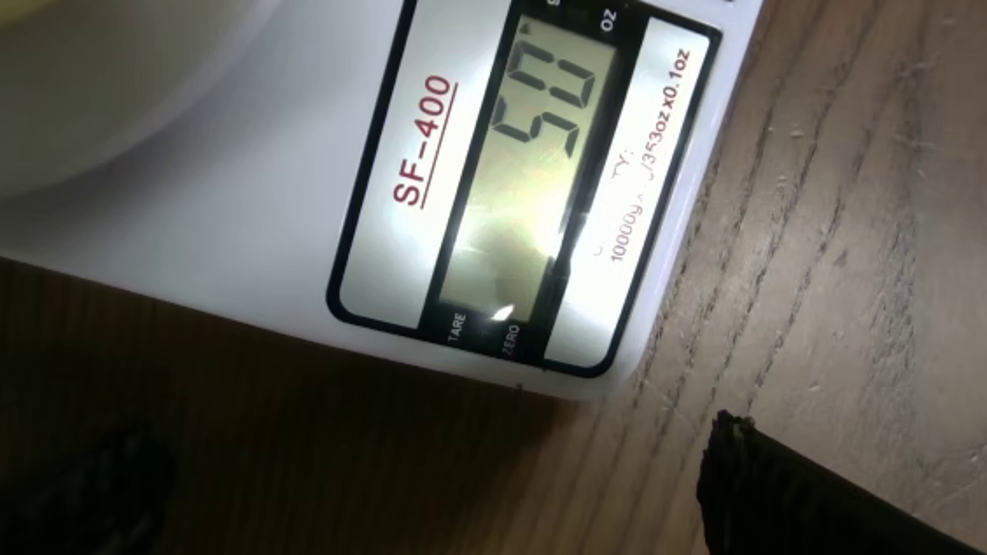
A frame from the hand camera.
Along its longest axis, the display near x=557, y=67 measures 52 mm.
